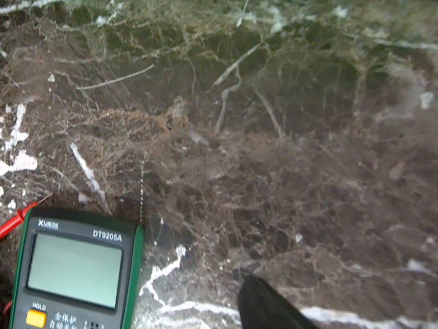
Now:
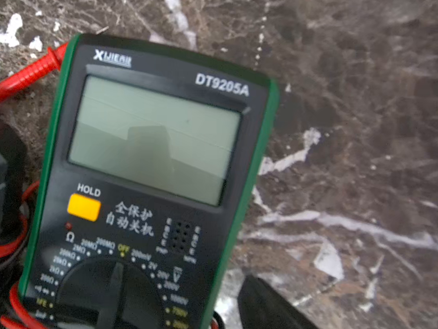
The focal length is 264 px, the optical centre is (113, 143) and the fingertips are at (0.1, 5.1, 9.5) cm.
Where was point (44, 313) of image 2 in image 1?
out of view
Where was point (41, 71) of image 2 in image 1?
[13, 225]
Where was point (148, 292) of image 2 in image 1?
out of view
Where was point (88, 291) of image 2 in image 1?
out of view
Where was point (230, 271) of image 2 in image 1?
out of view
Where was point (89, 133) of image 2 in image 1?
[39, 268]
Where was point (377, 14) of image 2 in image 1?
[203, 174]
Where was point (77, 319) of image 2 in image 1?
out of view
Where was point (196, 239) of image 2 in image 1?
out of view
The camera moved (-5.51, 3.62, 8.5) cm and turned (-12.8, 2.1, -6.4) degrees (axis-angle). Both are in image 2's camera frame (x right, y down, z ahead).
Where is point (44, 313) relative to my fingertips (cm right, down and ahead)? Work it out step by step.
Match in image 1: out of view, so can't triangulate
Estimated depth: about 10.1 cm
Right of the camera: about -2.6 cm
Down from the camera: about 6.1 cm
From the fingertips = (right, down, depth) - fingertips = (-2.6, 6.1, 10.1) - (0.1, 5.1, 9.5) = (-2.7, 1.0, 0.6) cm
Would the fingertips close on that exact spot? maybe
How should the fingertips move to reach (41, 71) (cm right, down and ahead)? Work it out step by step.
Match in image 1: (13, 225)
Lens distortion: small, but non-square pixels can throw off triangulation
Estimated depth: about 13.0 cm
Right of the camera: about -3.6 cm
Down from the camera: about -3.3 cm
From the fingertips = (right, down, depth) - fingertips = (-3.6, -3.3, 13.0) - (0.1, 5.1, 9.5) = (-3.7, -8.4, 3.5) cm
Would the fingertips close on that exact spot? no
